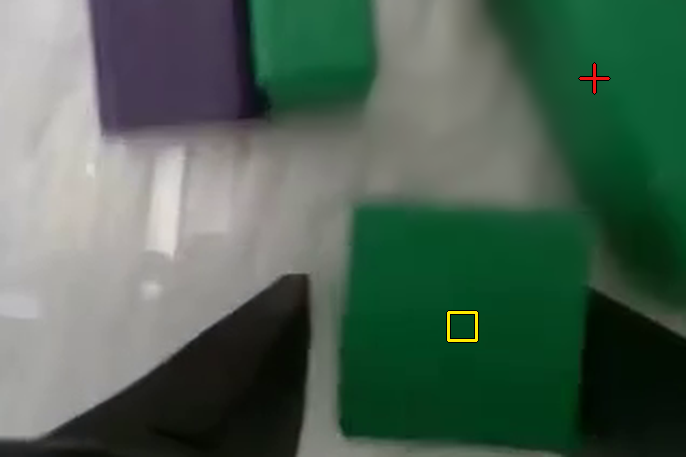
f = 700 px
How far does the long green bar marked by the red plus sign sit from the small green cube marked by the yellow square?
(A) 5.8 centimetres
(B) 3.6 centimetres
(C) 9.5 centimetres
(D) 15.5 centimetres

B

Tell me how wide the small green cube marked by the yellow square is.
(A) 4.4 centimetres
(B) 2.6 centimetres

B

